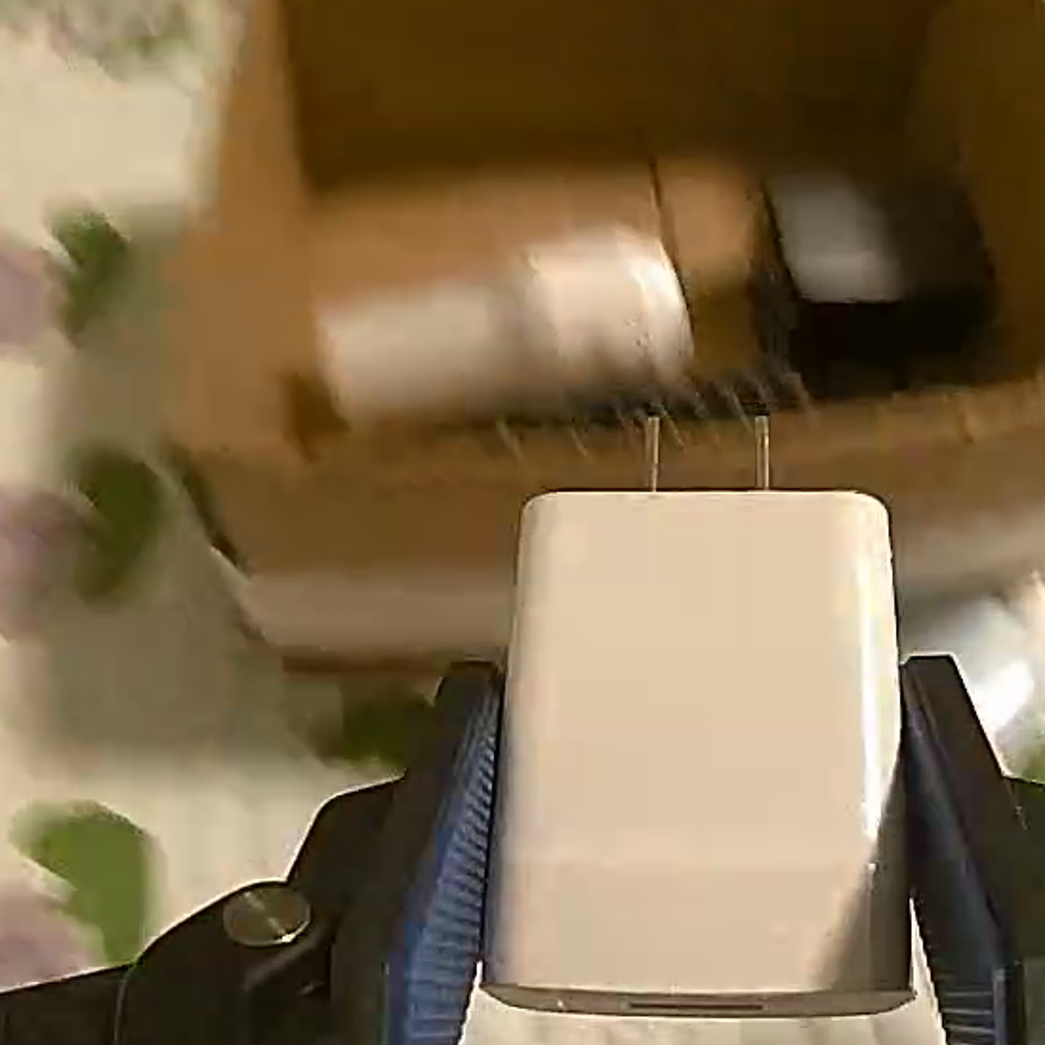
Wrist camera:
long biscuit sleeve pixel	Not in this picture
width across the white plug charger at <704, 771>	4 centimetres
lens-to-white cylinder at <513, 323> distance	31 centimetres
